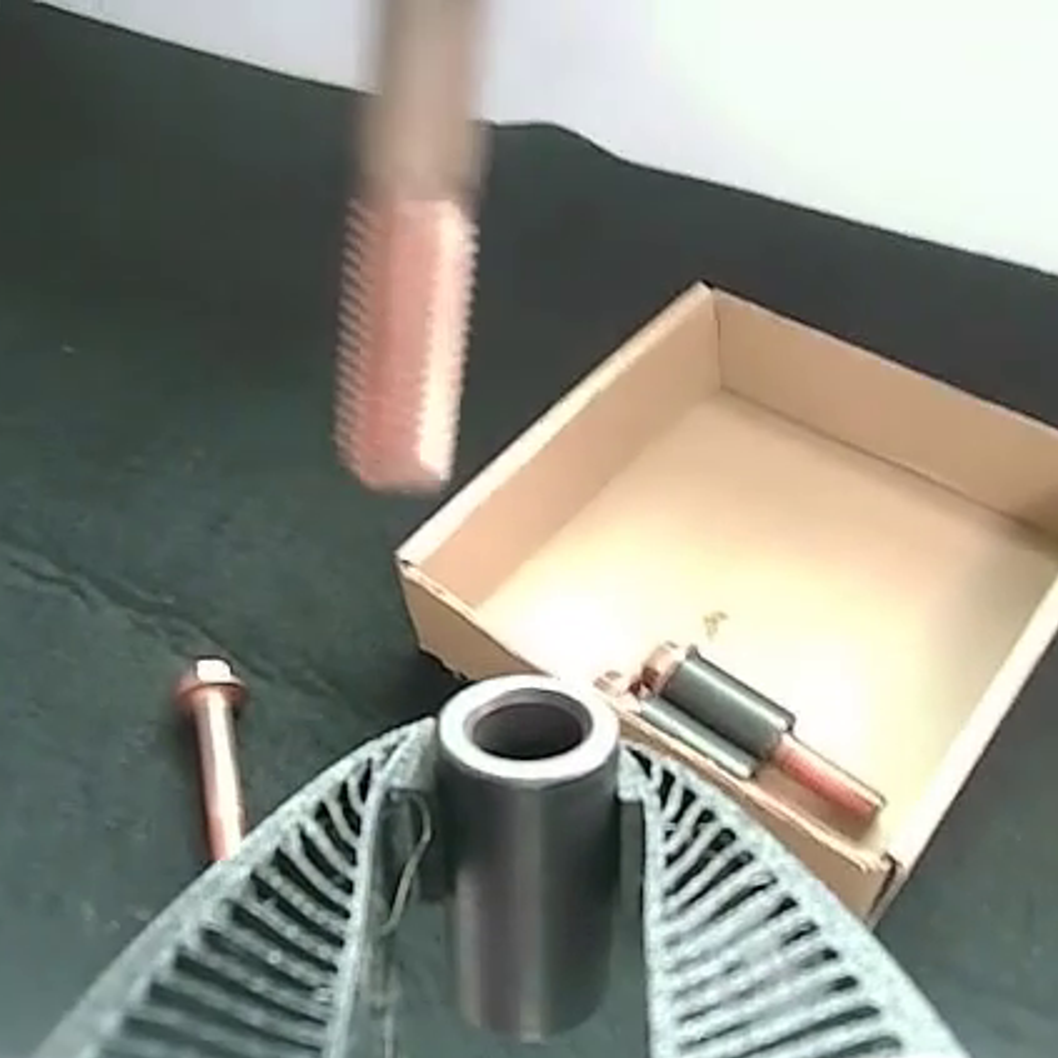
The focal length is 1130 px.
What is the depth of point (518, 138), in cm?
53.5
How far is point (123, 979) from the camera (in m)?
0.090
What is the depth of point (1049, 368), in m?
0.416
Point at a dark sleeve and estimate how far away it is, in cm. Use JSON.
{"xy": [529, 864], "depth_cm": 11.8}
